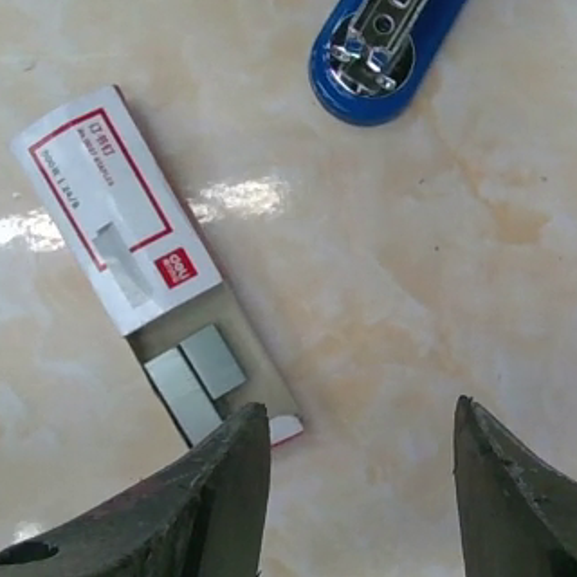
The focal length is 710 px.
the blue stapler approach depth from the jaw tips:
12 cm.
